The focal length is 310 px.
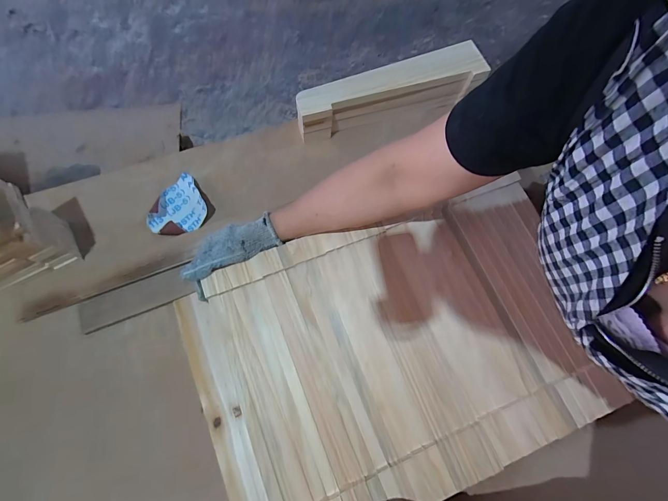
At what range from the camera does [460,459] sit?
1.165 ft

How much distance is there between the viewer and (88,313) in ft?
1.47

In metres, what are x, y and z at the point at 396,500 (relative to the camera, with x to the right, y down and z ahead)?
(0.070, 0.279, 0.341)

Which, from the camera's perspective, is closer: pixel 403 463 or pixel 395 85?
pixel 403 463

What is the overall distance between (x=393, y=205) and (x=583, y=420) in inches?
13.51

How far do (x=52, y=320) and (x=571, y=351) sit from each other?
2.348 feet

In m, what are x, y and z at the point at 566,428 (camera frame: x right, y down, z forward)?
(0.276, 0.212, 0.363)

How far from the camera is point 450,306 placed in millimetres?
411

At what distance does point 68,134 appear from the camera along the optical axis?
0.93m

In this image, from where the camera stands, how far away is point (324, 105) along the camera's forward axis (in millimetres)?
506

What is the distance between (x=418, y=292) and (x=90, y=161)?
101.5cm

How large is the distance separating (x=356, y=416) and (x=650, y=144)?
365 millimetres

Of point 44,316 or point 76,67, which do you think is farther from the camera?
point 76,67

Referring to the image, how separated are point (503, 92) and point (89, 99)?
1.98 meters

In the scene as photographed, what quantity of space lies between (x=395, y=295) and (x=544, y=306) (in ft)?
0.66

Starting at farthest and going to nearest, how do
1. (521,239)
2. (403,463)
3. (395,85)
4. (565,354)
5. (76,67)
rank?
(76,67)
(395,85)
(521,239)
(565,354)
(403,463)

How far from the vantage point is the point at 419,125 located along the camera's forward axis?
0.62m

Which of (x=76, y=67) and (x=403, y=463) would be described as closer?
(x=403, y=463)

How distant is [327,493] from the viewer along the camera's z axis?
1.142 feet

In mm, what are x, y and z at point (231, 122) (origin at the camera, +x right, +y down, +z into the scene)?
(-502, -623, 1490)

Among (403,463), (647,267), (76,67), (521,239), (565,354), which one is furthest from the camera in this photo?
(76,67)

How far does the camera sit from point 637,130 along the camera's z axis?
0.597ft

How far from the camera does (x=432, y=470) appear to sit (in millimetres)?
353
